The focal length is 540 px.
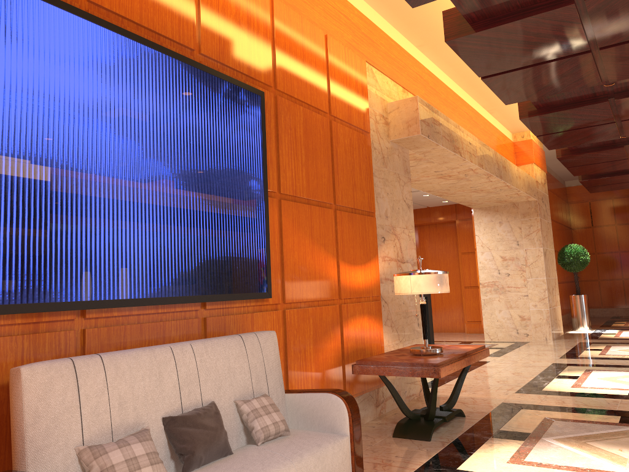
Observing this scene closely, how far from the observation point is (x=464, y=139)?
23.1 ft

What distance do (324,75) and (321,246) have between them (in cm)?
151

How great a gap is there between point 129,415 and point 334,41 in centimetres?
374

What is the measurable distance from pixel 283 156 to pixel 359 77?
1.69 metres

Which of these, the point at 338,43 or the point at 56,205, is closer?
the point at 56,205

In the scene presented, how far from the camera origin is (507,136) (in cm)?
1087

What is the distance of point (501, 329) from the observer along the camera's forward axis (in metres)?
11.0

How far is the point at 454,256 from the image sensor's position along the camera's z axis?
13368mm

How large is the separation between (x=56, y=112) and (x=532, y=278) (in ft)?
33.1

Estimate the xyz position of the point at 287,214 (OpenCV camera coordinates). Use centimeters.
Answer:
(-20, 0, 404)

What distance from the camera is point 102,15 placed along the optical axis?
286 cm

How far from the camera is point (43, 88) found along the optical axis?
96.8 inches

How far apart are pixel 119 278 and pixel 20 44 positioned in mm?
1149

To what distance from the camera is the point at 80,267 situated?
2.51m

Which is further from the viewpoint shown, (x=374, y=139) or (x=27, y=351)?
(x=374, y=139)

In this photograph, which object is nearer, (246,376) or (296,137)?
(246,376)

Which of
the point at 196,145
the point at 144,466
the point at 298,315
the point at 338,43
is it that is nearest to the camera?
the point at 144,466

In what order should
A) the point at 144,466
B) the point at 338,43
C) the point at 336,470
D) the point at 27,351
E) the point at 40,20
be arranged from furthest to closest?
1. the point at 338,43
2. the point at 336,470
3. the point at 40,20
4. the point at 27,351
5. the point at 144,466

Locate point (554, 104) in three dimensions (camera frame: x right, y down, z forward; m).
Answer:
(3.08, -1.40, 6.98)

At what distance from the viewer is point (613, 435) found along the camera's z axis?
4.03 meters

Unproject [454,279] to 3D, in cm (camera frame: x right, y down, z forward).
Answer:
(342, 161, 1332)

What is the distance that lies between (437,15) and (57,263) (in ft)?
16.9

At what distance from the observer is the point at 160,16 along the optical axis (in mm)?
3188
